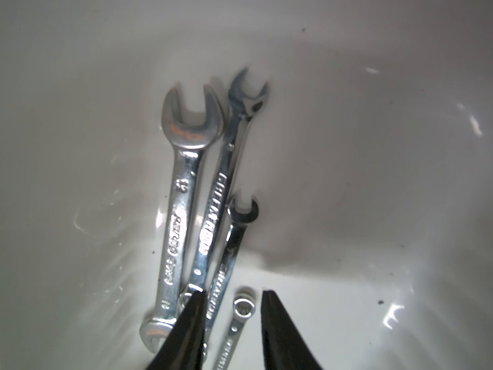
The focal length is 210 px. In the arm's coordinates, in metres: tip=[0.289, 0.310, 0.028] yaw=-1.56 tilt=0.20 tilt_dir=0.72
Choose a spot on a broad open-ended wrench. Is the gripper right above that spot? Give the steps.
Broad open-ended wrench: at (179, 205)
Where the gripper would land: (234, 273)
Gap right in the picture ≈ -0.027 m
Gap up in the picture ≈ 0.037 m
Picture right, in the arm's axes = (cos(yaw), sin(yaw)) = (cos(-1.56), sin(-1.56)) = (0.011, -1.000)
Picture up, in the arm's axes = (-sin(yaw), cos(yaw)) = (1.000, 0.011)
Move = gap right * picture right + gap up * picture up = -0.027 * (0.011, -1.000) + 0.037 * (1.000, 0.011) = (0.037, 0.027) m
Goal = tip + move = (0.289, 0.310) + (0.037, 0.027) = (0.326, 0.337) m
Length of the move = sqrt(0.037^2 + 0.027^2) = 0.046 m
Lined up (within 0.02 m)? 0.046 >= 0.02, so no
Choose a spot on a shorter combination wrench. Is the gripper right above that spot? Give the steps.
Shorter combination wrench: at (234, 247)
Where the gripper would land: (234, 273)
Gap right in the picture ≈ 0.000 m
Gap up in the picture ≈ 0.016 m
Picture right, in the arm's axes = (cos(yaw), sin(yaw)) = (cos(-1.56), sin(-1.56)) = (0.011, -1.000)
Picture up, in the arm's axes = (-sin(yaw), cos(yaw)) = (1.000, 0.011)
Move = gap right * picture right + gap up * picture up = 0.000 * (0.011, -1.000) + 0.016 * (1.000, 0.011) = (0.016, 0.000) m
Goal = tip + move = (0.289, 0.310) + (0.016, 0.000) = (0.305, 0.310) m
Length of the move = sqrt(0.016^2 + 0.000^2) = 0.016 m
Lined up (within 0.02 m)? 0.016 < 0.02, so yes
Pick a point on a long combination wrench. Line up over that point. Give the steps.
Long combination wrench: at (222, 179)
Where the gripper would land: (234, 273)
Gap right in the picture ≈ -0.005 m
Gap up in the picture ≈ 0.050 m
Picture right, in the arm's axes = (cos(yaw), sin(yaw)) = (cos(-1.56), sin(-1.56)) = (0.011, -1.000)
Picture up, in the arm's axes = (-sin(yaw), cos(yaw)) = (1.000, 0.011)
Move = gap right * picture right + gap up * picture up = -0.005 * (0.011, -1.000) + 0.050 * (1.000, 0.011) = (0.050, 0.006) m
Goal = tip + move = (0.289, 0.310) + (0.050, 0.006) = (0.339, 0.316) m
Length of the move = sqrt(0.050^2 + 0.006^2) = 0.050 m
Lined up already (within 0.02 m)? 0.050 >= 0.02, so no
